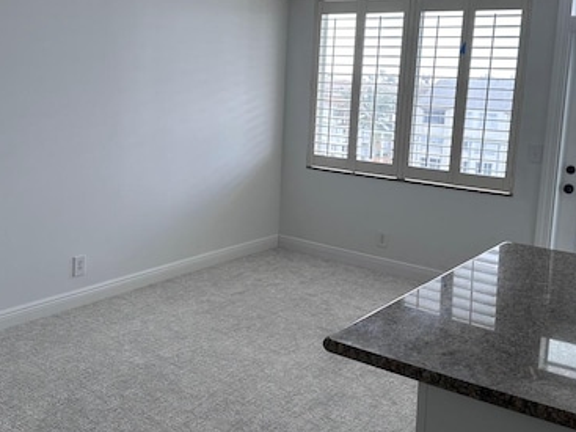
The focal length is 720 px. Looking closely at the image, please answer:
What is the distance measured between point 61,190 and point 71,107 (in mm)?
513

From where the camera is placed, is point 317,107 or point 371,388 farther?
point 317,107

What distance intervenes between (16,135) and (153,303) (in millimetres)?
1409

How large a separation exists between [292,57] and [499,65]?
5.81ft

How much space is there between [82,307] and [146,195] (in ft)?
2.89

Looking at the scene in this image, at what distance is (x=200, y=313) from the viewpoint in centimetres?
461

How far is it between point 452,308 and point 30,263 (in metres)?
3.01

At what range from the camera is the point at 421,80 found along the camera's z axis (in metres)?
5.41

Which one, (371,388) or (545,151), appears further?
(545,151)

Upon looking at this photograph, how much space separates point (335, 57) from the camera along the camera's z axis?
582cm

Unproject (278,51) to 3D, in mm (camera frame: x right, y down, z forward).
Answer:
(-80, -1379, 5956)

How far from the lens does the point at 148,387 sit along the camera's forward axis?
140 inches

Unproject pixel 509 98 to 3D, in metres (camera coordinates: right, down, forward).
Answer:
(1.55, -0.83, 5.04)

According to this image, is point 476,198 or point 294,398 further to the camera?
point 476,198

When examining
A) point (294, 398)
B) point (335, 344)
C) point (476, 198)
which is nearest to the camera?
point (335, 344)

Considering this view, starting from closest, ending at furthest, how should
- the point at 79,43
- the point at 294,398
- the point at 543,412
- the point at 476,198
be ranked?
1. the point at 543,412
2. the point at 294,398
3. the point at 79,43
4. the point at 476,198

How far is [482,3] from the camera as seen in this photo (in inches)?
198

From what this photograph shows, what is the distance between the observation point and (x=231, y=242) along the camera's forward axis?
5.87 metres

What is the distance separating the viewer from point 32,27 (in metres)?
4.01

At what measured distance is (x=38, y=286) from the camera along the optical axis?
14.3 ft

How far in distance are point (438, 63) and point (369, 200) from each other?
1198mm

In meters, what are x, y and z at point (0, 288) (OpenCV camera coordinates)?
(-1.66, 0.42, 4.13)

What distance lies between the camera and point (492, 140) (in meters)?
5.17
